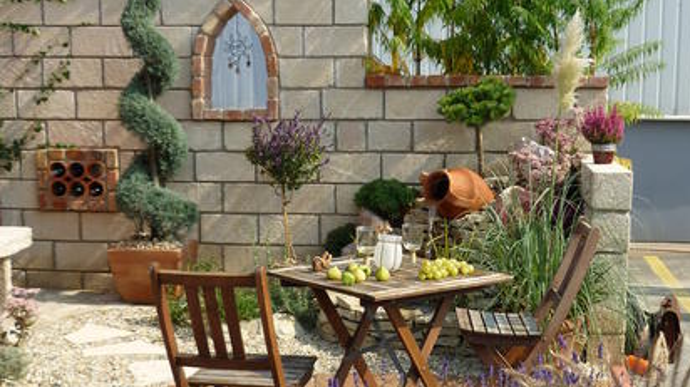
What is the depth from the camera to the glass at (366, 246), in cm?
450.2
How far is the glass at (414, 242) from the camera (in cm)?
415.0
